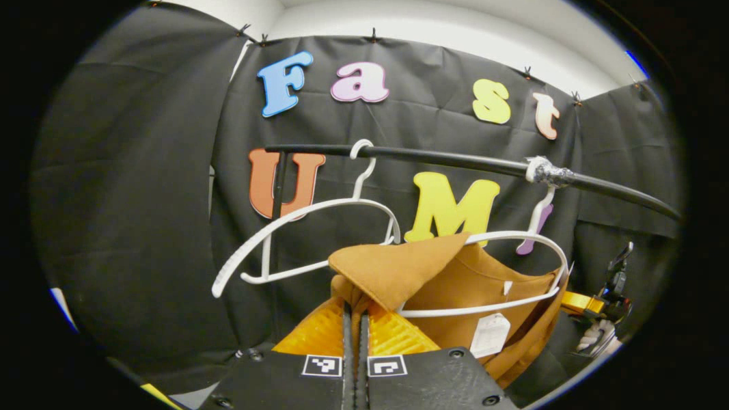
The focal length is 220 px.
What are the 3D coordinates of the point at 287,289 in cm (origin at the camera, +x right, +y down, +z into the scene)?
(-28.5, 36.1, 73.0)

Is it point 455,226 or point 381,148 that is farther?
point 455,226

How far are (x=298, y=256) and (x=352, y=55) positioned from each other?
2.976 feet

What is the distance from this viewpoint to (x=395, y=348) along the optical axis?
8.0 cm

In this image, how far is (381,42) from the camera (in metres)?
0.657

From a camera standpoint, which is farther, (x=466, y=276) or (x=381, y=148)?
(x=381, y=148)

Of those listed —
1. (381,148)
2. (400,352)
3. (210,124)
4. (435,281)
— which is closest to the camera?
(400,352)

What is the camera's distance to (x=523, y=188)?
66.2cm

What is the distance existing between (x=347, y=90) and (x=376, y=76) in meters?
0.125

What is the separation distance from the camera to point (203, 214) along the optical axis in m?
0.684

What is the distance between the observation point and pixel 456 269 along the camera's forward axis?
16.7cm

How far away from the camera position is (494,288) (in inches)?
6.58

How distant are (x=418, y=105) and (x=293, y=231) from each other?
2.189 ft

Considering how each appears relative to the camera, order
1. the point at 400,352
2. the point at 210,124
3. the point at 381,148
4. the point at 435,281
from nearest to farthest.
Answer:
the point at 400,352, the point at 435,281, the point at 381,148, the point at 210,124

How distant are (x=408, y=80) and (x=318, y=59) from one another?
0.375 m

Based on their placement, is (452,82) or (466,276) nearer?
(466,276)

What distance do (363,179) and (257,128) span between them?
67.0 cm

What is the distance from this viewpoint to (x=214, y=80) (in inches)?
22.77

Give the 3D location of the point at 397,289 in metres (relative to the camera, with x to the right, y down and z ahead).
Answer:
(0.019, 0.055, 0.116)

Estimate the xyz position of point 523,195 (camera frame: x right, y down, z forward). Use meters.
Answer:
(0.596, -0.037, 0.665)

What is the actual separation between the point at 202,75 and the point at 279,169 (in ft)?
2.244

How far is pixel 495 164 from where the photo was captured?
185 millimetres

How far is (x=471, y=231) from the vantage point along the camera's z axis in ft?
2.224
